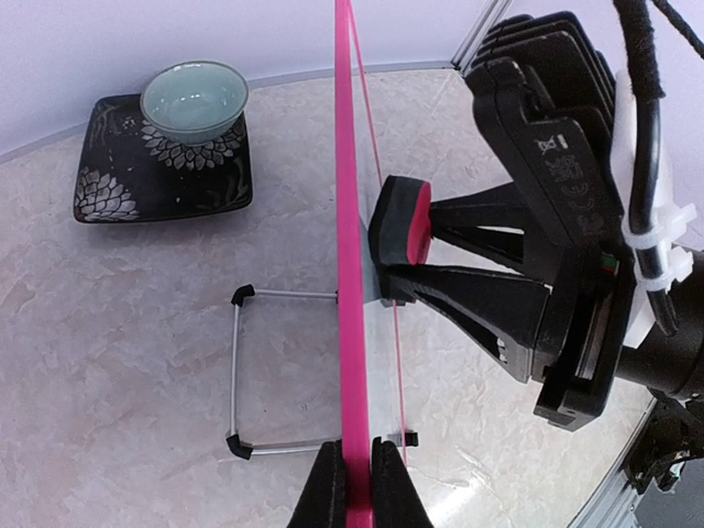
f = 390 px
### Imagine arms parked at each side of the frame. Which arm, left or right, would need to stretch more to reach the light blue cup?
right

### Would a small rightward step of the gripper, as seen by the wrist camera, shrink its side-to-side gap to the light blue cup?
no

